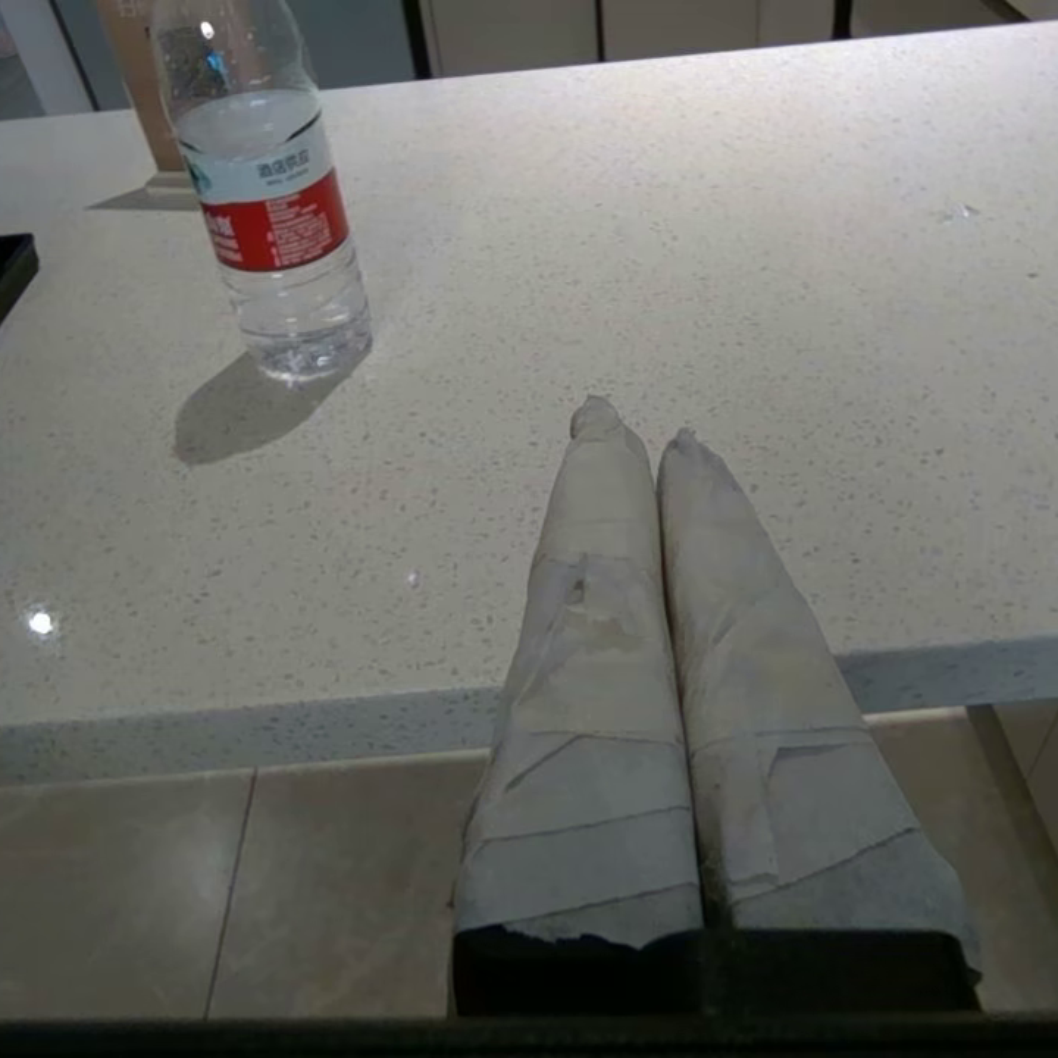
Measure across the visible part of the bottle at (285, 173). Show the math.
Physical size ~ 6.1 cm
Endpoints: (199, 200), (332, 159)
Apparent size = sqrt((332 - 199)**2 + (200 - 159)**2) = 139 px
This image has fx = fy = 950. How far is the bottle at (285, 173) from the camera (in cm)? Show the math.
Distance from the camera = focal length * physical size / apparent size = 950 * 6.1 / 139 = 41.7 cm
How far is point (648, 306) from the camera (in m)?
0.491
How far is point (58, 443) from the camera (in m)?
0.447
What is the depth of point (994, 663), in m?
0.339
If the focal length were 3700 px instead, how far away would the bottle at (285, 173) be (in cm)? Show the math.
Distance from the camera = focal length * physical size / apparent size = 3700 * 6.1 / 139 = 162.4 cm
